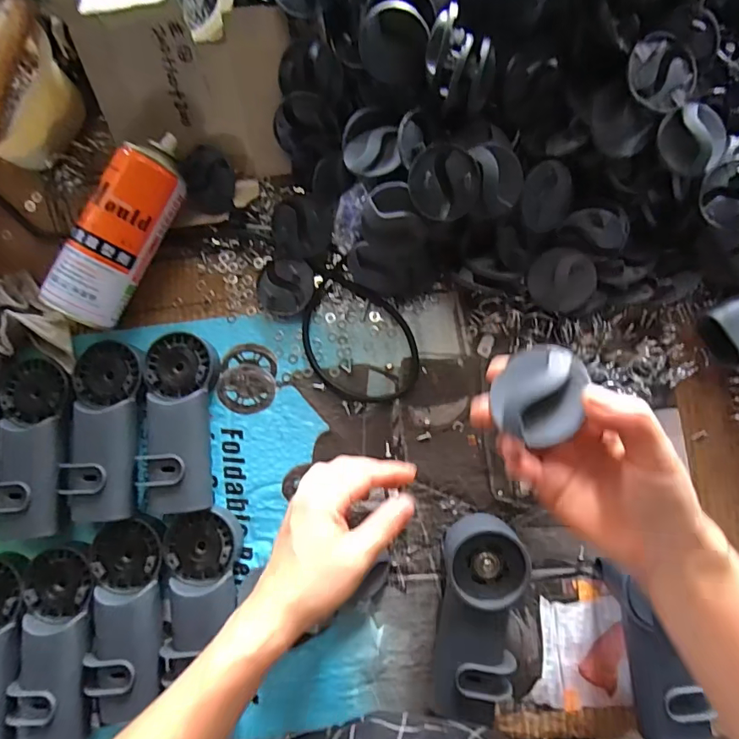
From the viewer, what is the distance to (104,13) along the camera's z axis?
38.6cm

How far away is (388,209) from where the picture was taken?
38.6 cm

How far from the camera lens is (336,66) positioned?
412 mm

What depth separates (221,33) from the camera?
404 mm

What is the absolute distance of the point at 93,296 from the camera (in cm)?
41.5

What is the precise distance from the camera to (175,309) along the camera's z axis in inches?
18.54

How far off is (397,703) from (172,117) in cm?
57.0

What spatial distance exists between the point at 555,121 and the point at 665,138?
0.087m

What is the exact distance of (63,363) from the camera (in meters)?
0.450

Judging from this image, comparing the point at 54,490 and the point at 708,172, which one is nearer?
the point at 708,172

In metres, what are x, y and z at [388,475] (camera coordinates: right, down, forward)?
(0.014, 0.077, 0.341)

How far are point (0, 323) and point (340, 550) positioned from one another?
0.387 m

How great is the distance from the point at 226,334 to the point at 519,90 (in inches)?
13.45

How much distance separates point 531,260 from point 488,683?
36.4 cm

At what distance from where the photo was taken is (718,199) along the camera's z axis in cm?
38.9

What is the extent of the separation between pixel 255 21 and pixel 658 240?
16.04 inches

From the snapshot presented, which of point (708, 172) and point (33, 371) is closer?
point (708, 172)

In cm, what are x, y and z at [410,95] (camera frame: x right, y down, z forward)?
(3.4, -22.9, 39.6)

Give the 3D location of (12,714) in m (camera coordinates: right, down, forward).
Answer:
(-0.306, 0.295, 0.405)

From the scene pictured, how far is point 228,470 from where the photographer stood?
0.448 m

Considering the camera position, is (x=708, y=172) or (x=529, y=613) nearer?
(x=708, y=172)
